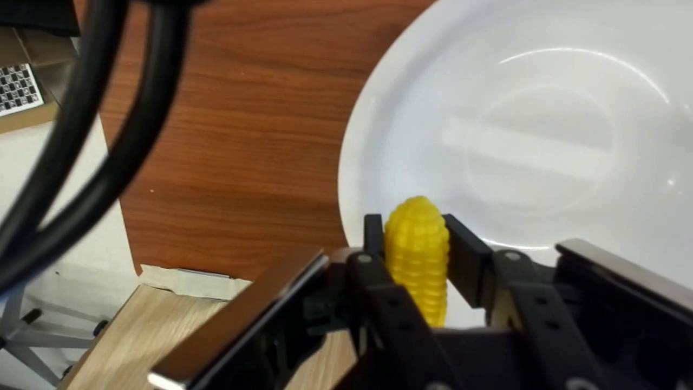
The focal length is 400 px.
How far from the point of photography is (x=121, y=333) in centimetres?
34.6

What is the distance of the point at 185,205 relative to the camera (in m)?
0.320

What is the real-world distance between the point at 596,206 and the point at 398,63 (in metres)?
0.145

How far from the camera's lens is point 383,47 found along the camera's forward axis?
9.29 inches

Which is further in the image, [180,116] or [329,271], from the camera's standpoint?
[180,116]

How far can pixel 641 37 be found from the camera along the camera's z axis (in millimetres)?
189

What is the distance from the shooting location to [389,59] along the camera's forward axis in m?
0.198

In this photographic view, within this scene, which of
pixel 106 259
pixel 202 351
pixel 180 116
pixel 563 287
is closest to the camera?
pixel 202 351

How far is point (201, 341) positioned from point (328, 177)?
19.9 cm

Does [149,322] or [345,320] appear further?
[149,322]

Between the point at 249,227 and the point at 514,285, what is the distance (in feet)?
0.795

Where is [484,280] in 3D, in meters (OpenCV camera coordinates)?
(0.040, 0.025, 0.117)

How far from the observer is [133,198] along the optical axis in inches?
13.01

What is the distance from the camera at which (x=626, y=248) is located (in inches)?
8.89

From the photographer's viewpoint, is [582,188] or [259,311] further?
[582,188]

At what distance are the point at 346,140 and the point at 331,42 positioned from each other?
0.069 metres

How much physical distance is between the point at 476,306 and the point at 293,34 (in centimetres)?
19.2

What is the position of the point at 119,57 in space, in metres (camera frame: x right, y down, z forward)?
(-0.153, -0.093, 0.267)

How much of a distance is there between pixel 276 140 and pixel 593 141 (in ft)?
0.639

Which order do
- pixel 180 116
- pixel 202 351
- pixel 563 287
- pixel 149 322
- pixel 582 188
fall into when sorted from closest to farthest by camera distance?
pixel 202 351
pixel 563 287
pixel 582 188
pixel 180 116
pixel 149 322

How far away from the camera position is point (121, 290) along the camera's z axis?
149.5cm

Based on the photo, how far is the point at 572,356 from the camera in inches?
3.08

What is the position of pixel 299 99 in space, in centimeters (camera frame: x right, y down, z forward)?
(-3.2, -6.4, 26.1)
